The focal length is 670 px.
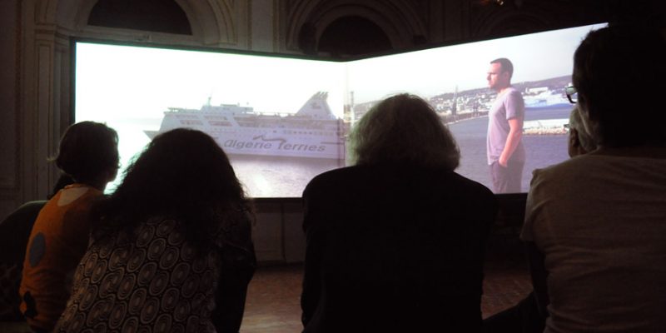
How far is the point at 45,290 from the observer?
2037mm

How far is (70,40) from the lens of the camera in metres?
5.33

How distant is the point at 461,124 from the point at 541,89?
0.78 metres

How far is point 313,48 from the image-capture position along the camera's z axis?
6938mm

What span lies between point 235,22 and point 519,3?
3106mm

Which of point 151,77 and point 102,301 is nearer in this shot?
point 102,301

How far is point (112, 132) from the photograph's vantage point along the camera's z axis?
223 cm

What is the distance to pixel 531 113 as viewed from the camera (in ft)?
18.5

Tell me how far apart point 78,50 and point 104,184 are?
3654mm

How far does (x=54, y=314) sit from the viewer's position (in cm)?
206

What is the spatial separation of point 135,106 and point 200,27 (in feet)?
4.24

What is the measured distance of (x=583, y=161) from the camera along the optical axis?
1326 mm

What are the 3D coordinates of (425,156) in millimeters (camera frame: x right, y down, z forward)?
(239, -27, 1729)

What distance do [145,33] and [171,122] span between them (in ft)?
3.46

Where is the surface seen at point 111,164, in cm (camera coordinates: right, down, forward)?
(-73, -1, 221)

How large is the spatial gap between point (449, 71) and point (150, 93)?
8.74 feet

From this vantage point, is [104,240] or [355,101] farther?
[355,101]

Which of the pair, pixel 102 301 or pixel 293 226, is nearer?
pixel 102 301

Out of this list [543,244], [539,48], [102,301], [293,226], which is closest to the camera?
[543,244]

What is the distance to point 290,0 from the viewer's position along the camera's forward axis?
22.6 ft

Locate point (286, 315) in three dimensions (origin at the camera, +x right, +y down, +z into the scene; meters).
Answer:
(-0.29, 0.93, 4.17)

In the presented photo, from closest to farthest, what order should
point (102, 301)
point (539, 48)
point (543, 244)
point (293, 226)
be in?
point (543, 244) → point (102, 301) → point (539, 48) → point (293, 226)

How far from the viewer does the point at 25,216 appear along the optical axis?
8.58ft
